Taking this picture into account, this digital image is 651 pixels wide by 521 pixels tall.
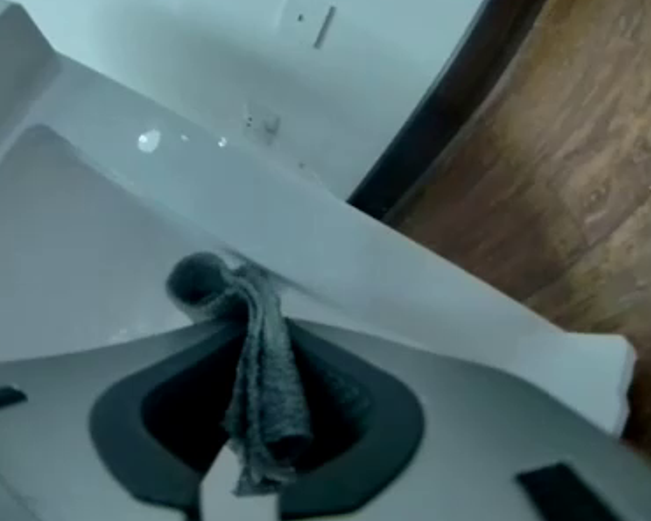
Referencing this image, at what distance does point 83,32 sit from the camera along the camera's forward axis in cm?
37.9

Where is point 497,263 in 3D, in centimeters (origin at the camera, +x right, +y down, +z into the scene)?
(19.7, 1.1, 29.9)

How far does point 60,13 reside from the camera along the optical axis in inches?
12.53

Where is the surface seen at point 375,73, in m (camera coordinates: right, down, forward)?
(0.113, -0.347, 0.430)

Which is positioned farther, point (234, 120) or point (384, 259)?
point (234, 120)

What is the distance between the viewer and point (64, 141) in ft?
0.232

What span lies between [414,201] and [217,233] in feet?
1.730

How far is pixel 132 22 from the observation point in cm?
36.6

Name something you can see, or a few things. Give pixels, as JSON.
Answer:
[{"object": "cloth", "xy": [268, 377]}]

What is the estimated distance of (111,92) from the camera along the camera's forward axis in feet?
0.243

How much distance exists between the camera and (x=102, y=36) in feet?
1.286

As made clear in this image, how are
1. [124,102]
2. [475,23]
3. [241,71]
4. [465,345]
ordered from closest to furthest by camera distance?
[124,102], [465,345], [475,23], [241,71]

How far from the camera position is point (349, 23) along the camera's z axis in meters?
0.363

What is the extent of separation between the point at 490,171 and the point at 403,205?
243 mm

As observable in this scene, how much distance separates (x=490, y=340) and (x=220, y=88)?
0.652 meters

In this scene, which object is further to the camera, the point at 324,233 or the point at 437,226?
the point at 437,226

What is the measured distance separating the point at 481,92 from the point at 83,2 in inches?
41.15

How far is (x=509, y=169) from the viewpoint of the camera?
32.3cm
